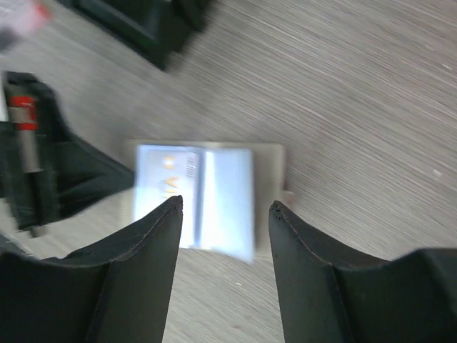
gripper approach offset of the thin whitish credit card at (167, 171): 0.086m
L/R of the thin whitish credit card at (167, 171) w.r.t. gripper: left
